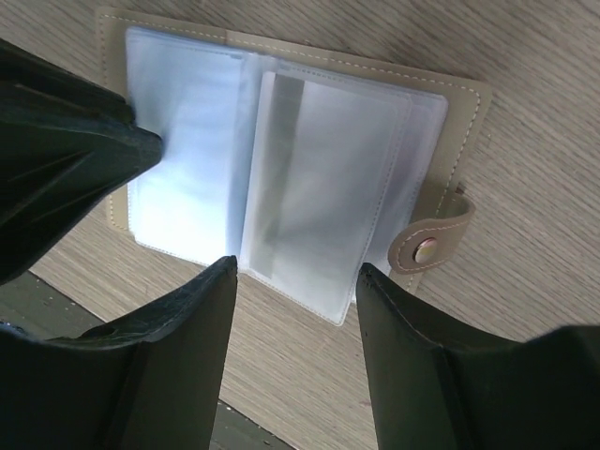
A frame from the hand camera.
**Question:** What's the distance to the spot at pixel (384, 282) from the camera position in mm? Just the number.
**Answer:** 115

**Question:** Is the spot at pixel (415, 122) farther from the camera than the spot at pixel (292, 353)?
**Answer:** no

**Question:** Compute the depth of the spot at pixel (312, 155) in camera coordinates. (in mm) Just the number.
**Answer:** 145

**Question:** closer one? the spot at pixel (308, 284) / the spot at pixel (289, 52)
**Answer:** spot at pixel (289, 52)

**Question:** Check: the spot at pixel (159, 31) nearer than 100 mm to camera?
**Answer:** no

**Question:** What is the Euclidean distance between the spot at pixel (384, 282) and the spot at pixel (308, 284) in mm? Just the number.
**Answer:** 60

